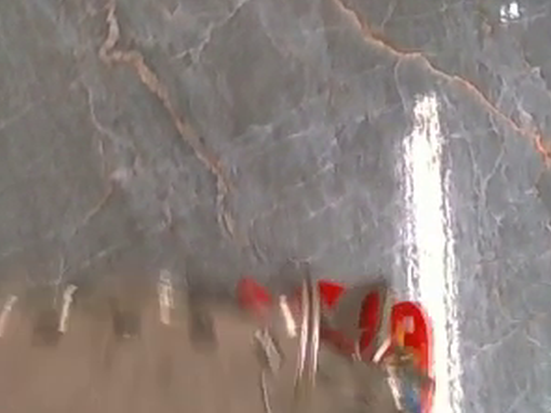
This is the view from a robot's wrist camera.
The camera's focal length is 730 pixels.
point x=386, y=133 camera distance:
20.9 cm
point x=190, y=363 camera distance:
18.9 cm
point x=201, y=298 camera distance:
19.2 cm
